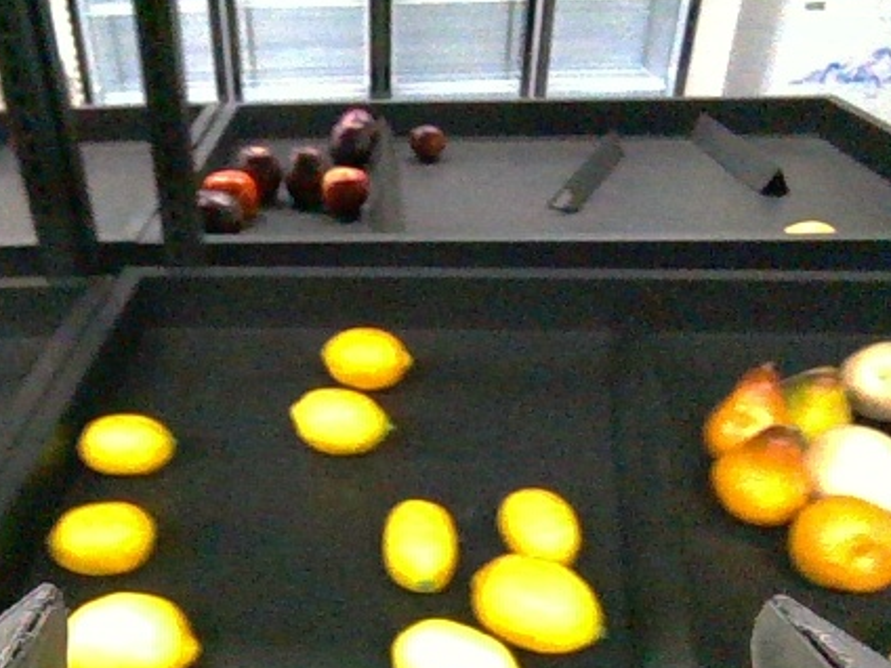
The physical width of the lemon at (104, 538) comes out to 8.3 cm.
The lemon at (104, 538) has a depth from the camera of 67.0 cm.
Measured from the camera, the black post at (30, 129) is 86.6 cm away.
